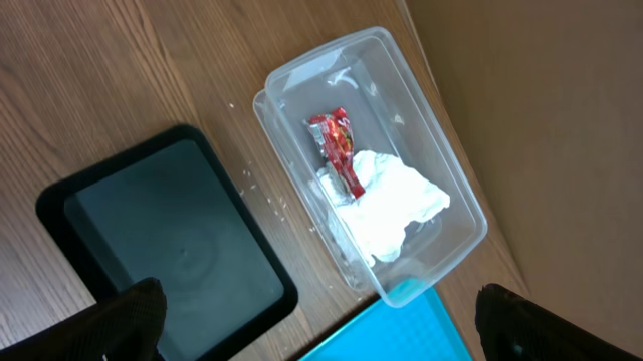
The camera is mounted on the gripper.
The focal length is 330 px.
Straight-line range from the fingertips to the red wrapper at pixel [329, 125]: 38.6 centimetres.
